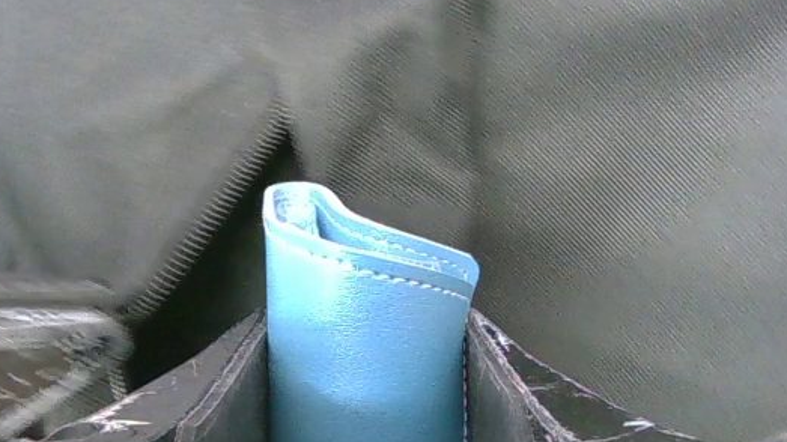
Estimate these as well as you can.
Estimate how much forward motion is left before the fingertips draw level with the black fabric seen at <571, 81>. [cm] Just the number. 5.9
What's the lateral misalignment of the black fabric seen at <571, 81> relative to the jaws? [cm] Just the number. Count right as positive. 5.6
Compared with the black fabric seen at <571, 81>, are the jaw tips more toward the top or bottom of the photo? bottom
